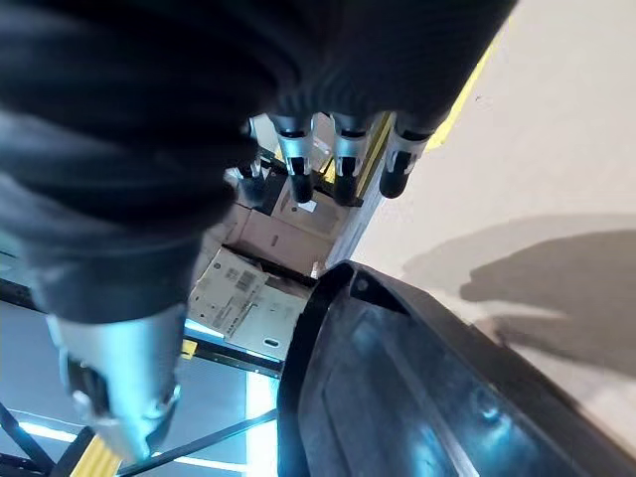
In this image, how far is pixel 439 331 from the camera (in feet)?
0.43

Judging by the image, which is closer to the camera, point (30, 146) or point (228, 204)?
point (30, 146)

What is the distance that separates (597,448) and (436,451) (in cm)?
7.5

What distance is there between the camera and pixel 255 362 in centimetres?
87.9

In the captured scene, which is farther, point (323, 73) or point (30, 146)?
point (323, 73)

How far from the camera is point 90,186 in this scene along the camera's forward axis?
0.07m

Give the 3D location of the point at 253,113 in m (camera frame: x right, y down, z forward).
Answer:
(-0.013, -0.038, 0.084)

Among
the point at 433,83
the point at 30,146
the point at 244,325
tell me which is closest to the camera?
the point at 30,146

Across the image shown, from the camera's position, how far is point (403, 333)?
20.8cm

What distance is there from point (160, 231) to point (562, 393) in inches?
5.97

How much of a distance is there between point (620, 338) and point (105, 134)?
0.17 metres

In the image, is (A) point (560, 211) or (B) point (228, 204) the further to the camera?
(A) point (560, 211)

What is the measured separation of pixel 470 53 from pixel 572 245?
102mm

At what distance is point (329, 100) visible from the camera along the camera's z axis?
108 millimetres

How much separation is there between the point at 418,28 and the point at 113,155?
0.07 metres

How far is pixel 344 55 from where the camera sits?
0.08 meters

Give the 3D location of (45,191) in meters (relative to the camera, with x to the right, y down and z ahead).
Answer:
(-0.054, -0.013, 0.067)

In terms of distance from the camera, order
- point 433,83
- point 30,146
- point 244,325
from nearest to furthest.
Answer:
1. point 30,146
2. point 433,83
3. point 244,325

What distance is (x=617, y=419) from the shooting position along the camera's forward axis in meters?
0.10

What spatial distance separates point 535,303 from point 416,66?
0.12 meters

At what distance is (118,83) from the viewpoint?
60 millimetres

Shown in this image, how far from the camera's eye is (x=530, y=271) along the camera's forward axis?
0.15m

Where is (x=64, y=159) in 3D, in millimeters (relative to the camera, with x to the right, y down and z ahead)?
(-46, -19, 62)
